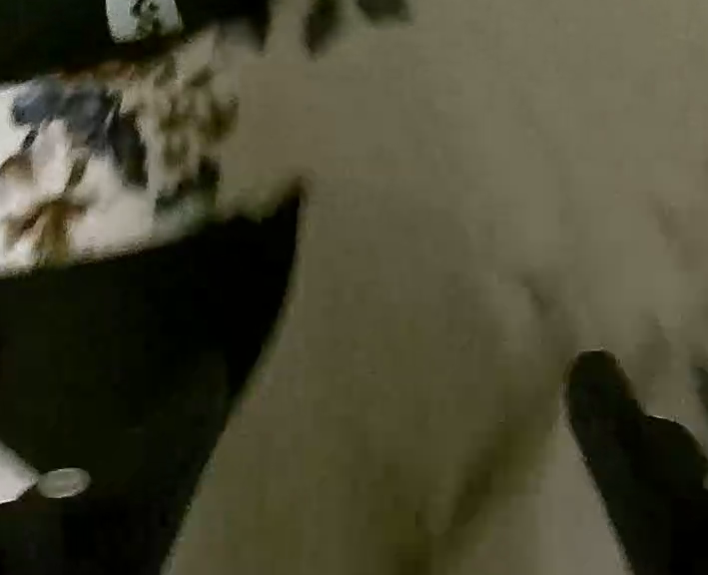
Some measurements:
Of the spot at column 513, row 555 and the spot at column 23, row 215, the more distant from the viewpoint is the spot at column 23, row 215.
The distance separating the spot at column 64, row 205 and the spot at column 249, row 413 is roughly 10.7 centimetres.
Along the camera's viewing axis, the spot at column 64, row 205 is 21.8 centimetres out.
